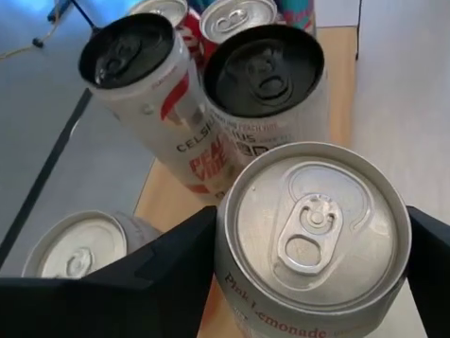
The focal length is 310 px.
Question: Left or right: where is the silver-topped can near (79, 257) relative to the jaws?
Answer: Left

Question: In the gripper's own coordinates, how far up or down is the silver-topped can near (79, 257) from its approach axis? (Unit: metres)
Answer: 0.033 m down

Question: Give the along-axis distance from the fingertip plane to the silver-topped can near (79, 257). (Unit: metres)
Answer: Around 0.026 m

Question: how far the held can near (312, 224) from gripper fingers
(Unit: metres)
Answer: Around 0.021 m

